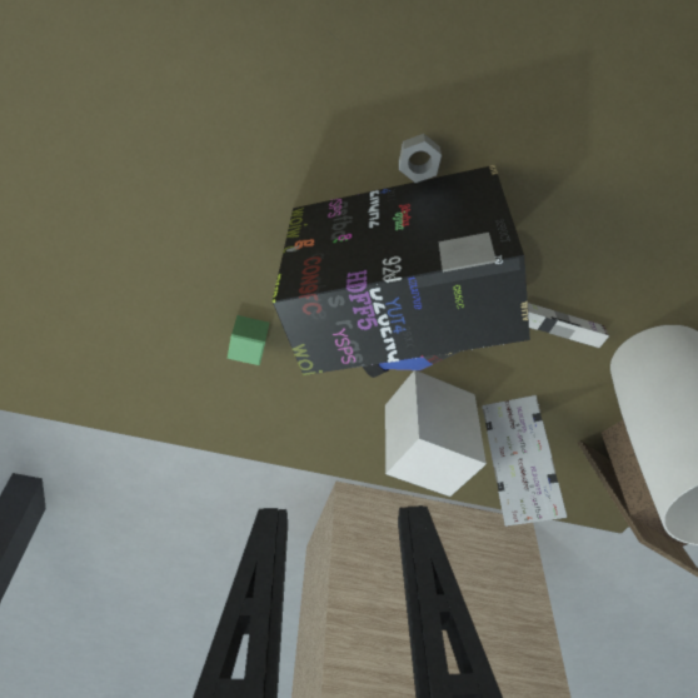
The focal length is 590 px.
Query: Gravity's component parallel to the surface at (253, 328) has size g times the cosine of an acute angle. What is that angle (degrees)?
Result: 0°
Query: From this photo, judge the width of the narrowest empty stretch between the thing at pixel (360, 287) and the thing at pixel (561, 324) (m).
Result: 0.06 meters
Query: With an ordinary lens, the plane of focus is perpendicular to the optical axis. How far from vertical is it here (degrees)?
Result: 48°
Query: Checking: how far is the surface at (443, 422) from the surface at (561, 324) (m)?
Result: 0.13 meters
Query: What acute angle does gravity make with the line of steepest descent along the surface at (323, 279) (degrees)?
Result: 0°
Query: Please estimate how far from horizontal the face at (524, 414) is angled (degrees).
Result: 76°
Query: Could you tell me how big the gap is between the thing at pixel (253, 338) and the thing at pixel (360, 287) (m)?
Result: 0.06 meters
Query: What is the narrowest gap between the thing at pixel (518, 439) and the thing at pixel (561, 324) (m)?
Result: 0.08 meters
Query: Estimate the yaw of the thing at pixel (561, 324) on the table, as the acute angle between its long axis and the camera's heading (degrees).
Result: 75°
